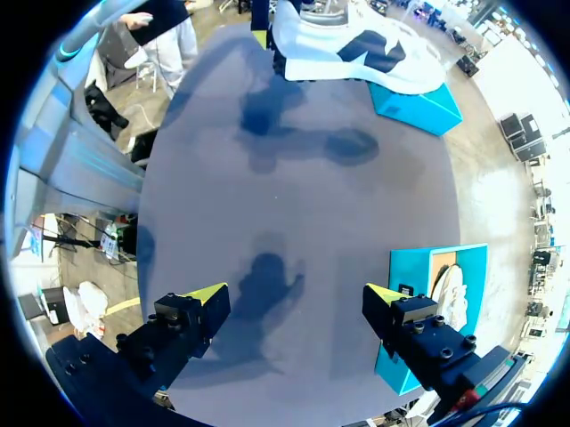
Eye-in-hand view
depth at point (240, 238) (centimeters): 38.4
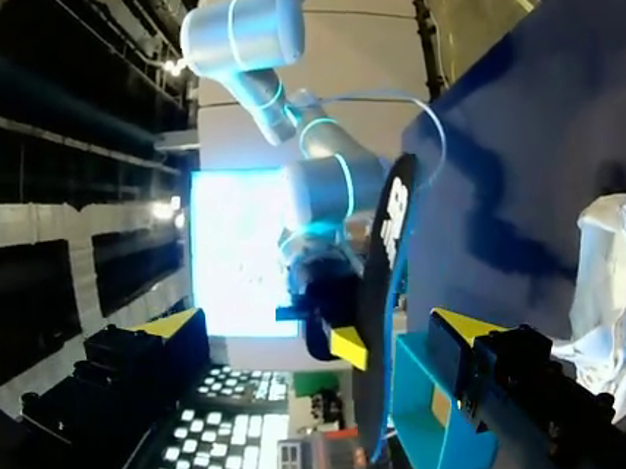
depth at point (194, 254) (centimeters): 179.9
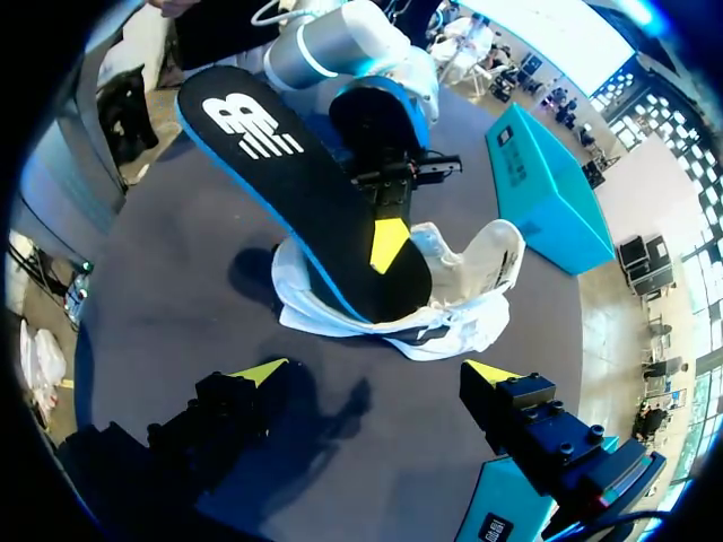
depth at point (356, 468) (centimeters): 20.7
